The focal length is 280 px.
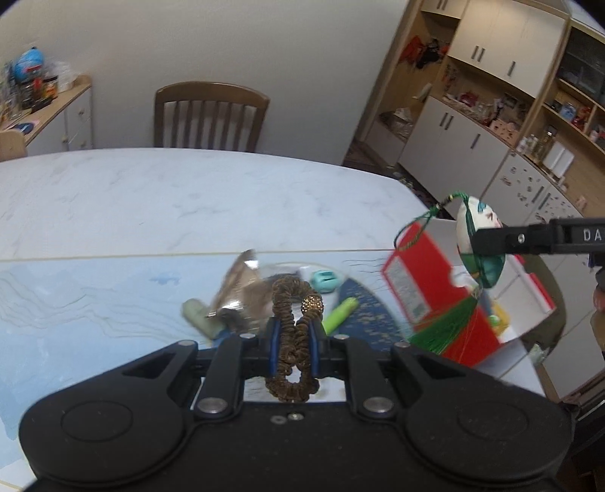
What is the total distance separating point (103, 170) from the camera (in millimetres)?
412

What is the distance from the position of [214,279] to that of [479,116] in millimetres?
2570

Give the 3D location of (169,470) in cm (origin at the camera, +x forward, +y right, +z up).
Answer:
(3.8, -2.4, -4.0)

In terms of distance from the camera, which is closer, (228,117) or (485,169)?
(228,117)

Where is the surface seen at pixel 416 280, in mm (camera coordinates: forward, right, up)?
(357, 161, -30)

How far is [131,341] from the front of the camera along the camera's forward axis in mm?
242

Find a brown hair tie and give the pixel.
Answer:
(293, 326)

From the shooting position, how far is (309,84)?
1.094 m

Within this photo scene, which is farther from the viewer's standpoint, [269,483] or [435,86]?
[435,86]

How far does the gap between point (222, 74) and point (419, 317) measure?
1.118 meters

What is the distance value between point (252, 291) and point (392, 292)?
226 millimetres

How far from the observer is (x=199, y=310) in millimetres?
276

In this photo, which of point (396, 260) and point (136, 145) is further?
point (136, 145)

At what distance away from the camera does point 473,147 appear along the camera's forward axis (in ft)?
5.855

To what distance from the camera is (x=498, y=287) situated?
466 mm

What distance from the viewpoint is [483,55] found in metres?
1.445

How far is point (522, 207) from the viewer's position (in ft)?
4.848

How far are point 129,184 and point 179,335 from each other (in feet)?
0.963
